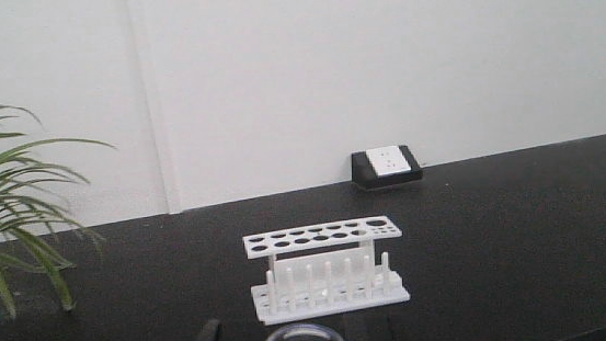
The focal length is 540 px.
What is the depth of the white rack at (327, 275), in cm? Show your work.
Physical size ≈ 13.4 cm
Endpoints: (319, 224), (334, 313)
Size in pixels = √((334 − 319)² + (313 − 224)²) = 90 px
Depth = focal length × physical size / size in pixels = 540 × 13.4 / 90 = 80.4 cm
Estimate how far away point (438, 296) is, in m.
0.77
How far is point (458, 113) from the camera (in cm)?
136.6
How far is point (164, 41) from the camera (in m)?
1.09
